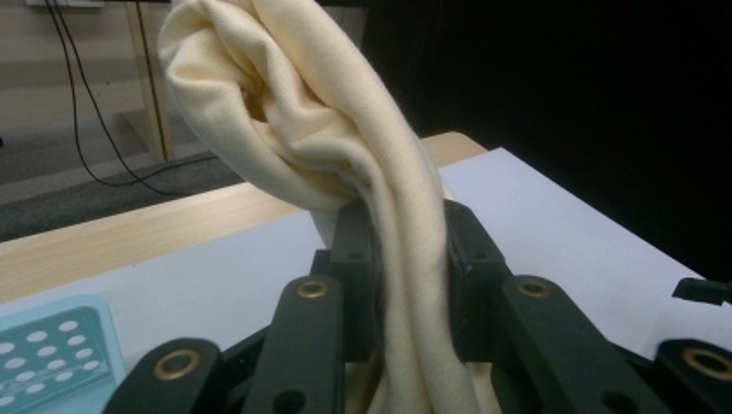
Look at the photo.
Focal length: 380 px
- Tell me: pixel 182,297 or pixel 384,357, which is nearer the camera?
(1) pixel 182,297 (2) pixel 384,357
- 2
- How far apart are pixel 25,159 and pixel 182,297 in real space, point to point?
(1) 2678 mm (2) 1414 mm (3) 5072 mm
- 2
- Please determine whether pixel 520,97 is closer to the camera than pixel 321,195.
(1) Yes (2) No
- 2
